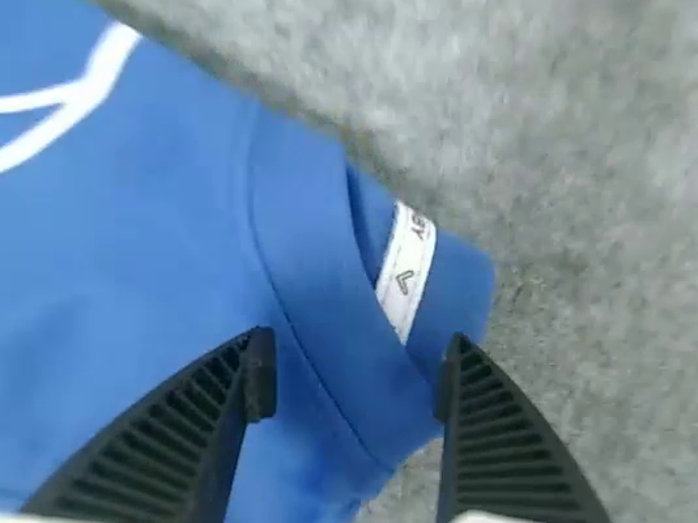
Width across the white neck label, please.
1.1 cm
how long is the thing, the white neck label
2.6 cm
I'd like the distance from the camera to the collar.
13.4 cm
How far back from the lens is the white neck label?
13.6 cm
